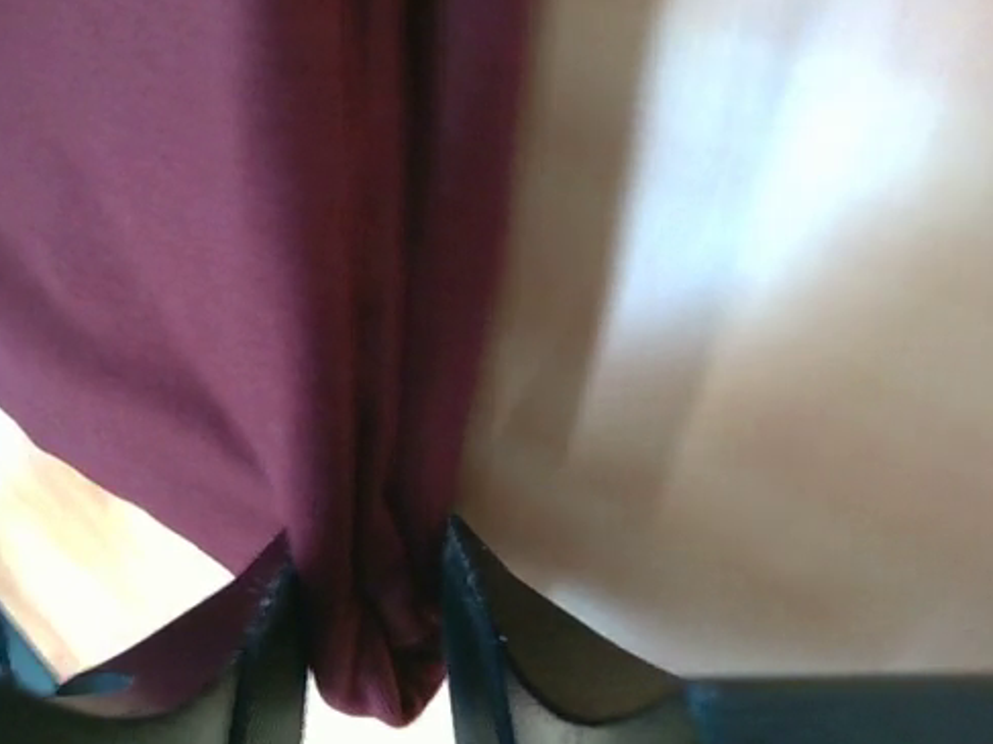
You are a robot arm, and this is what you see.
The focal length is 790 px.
| forward gap from the jaw tips along the tool axis to the maroon cloth located at (178, 196) (mm) | 47 |
| the maroon cloth located at (178, 196) L/R of the jaws | left |
